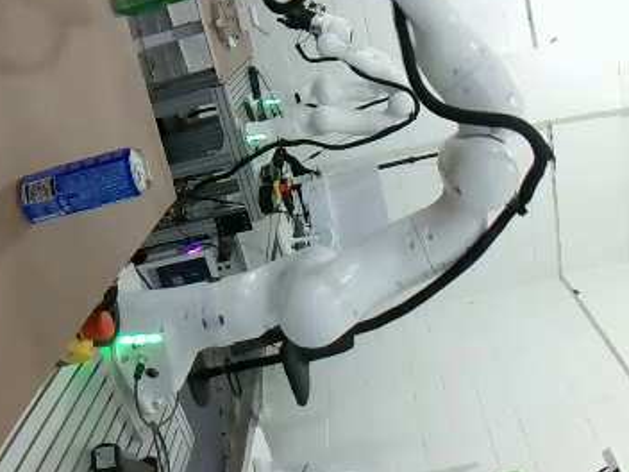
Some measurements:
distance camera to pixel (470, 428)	3.56 m.
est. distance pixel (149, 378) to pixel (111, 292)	0.16 m.
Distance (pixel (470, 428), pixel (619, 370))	1.03 m.
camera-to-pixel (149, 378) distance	1.04 m.
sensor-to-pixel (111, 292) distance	1.00 m.
